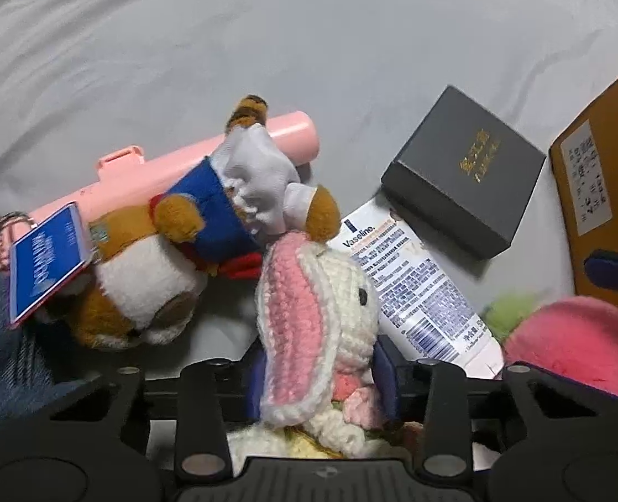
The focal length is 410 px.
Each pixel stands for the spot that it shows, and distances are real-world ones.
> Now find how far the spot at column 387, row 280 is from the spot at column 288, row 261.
Best guess: 89 millimeters.
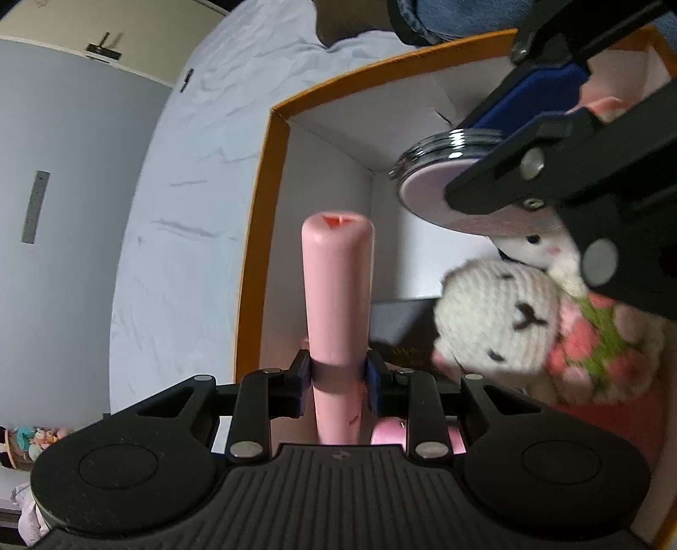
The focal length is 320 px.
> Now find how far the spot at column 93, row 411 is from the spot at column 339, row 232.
Best guess: 1899 millimeters.
